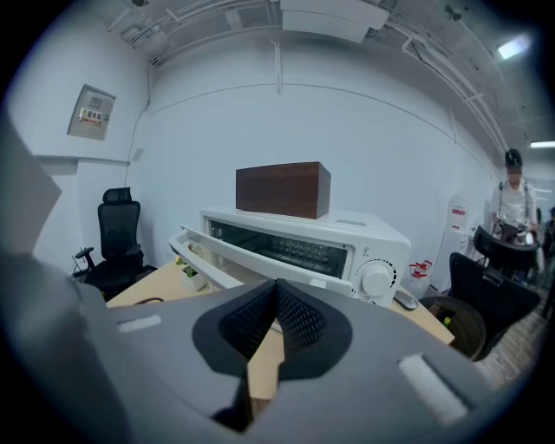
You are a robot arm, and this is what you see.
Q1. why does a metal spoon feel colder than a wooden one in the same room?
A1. metal conducts heat away from your hand faster than wood does.

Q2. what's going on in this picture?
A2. a gripper is in front of a white toaster oven with its door open and a brown box on top, in a white room with office chairs and a person off to the right.

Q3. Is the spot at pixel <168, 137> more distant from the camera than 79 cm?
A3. Yes.

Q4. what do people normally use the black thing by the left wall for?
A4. it's an office chair, so it's normally used for sitting at a desk.

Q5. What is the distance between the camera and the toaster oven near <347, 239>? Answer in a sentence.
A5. It's 15.3 cm away.

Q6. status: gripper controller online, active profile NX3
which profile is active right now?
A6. profile NX3

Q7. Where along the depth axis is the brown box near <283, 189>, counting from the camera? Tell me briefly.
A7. Depth: 23.9 cm.

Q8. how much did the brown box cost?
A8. i can't tell its price from a photo.

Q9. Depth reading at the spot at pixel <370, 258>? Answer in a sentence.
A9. I'd say 14.0 cm.

